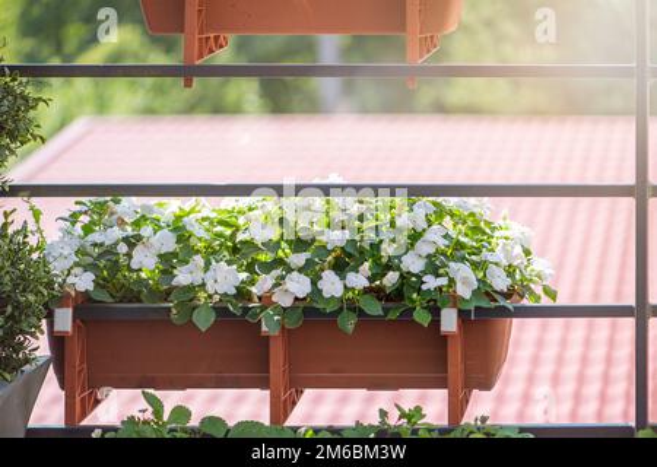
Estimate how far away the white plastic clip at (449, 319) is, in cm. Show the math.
Edge pixels: (448, 307), (448, 335)
Actual size ≈ 4.3 cm
Size in pixels = 335 − 307 = 28 px
Focal length ≈ 2400 px
Distance = focal length × actual size ÷ size in pixels = 2400 × 4.3 ÷ 28 = 368.6 cm
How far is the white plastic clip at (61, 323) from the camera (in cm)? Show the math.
Edge pixels: (62, 307), (62, 335)
Actual size ≈ 4.4 cm
Size in pixels = 335 − 307 = 28 px
Distance = focal length × actual size ÷ size in pixels = 2400 × 4.4 ÷ 28 = 377.1 cm
